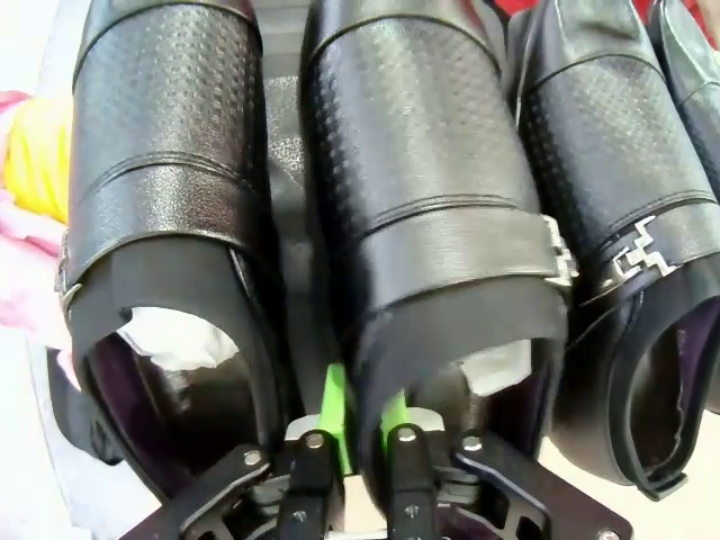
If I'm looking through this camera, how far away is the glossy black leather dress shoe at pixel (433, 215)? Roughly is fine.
101 millimeters.
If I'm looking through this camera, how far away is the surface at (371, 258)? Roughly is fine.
105 millimeters.
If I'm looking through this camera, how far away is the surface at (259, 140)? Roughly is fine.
128 millimeters.
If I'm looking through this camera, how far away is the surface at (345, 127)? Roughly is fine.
115 millimeters.
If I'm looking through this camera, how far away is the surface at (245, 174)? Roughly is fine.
116 millimeters.
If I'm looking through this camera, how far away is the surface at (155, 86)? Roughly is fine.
105 millimeters.
